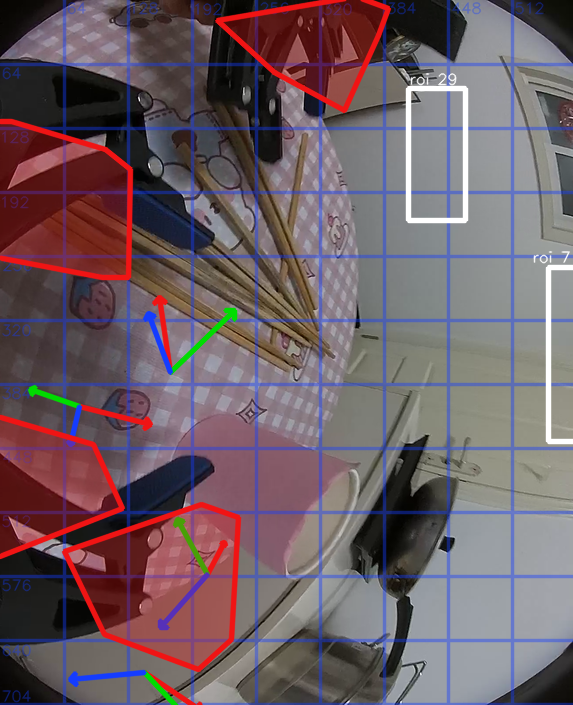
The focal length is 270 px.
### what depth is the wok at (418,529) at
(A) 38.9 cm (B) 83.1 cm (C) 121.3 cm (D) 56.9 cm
(A)

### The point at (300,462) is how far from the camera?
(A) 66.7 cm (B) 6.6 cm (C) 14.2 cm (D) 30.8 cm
(C)

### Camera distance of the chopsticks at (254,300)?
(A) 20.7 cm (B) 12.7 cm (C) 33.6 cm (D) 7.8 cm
(A)

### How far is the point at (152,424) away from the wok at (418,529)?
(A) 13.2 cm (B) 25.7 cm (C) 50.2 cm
(C)

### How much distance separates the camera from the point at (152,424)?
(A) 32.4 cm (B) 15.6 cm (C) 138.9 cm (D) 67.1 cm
(B)

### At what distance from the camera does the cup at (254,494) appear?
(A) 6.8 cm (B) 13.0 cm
(B)

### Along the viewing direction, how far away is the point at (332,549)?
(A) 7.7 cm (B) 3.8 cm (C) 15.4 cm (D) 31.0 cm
(D)

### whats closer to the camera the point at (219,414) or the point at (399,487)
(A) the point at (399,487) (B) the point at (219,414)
(B)

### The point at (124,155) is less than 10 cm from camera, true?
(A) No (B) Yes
(B)

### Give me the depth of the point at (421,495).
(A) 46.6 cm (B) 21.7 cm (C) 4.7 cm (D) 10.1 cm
(A)

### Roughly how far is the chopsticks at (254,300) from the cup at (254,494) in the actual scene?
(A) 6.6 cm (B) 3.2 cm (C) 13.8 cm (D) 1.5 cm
(C)

